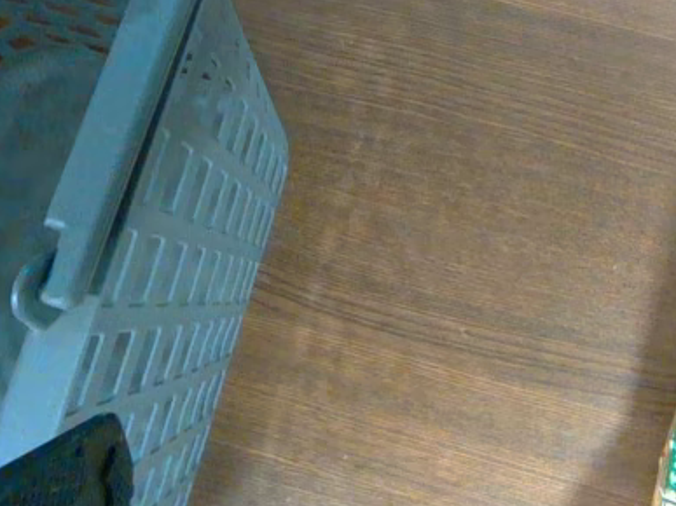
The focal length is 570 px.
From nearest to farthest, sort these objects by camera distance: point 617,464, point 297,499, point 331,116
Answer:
point 617,464
point 297,499
point 331,116

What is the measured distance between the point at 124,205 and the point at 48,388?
0.056 m

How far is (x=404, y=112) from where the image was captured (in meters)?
0.429

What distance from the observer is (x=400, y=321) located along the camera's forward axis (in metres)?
0.411

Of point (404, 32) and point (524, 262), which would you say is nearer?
point (524, 262)

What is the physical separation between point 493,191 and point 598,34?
149mm

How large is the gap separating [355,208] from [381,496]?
0.207 metres

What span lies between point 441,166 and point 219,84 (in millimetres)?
213

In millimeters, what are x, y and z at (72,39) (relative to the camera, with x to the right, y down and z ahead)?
(-193, -158, 441)

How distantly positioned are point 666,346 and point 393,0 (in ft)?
1.090

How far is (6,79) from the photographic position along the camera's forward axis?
45.6 centimetres

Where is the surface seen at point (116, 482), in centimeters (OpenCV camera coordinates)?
(-3.6, 3.8, 9.9)

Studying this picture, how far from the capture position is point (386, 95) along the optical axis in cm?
43.2

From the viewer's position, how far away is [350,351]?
1.362ft

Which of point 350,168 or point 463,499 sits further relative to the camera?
point 350,168

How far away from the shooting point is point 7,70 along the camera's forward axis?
17.93 inches

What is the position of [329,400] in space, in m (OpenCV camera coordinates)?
(-0.005, 0.106, 0.414)

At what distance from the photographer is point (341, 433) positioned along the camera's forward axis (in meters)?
0.410

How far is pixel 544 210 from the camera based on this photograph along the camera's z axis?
40.2 cm

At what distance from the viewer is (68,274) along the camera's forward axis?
0.497ft

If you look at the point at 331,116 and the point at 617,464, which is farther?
the point at 331,116

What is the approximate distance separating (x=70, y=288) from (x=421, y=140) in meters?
0.316

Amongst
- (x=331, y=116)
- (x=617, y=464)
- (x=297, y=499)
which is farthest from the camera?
(x=331, y=116)
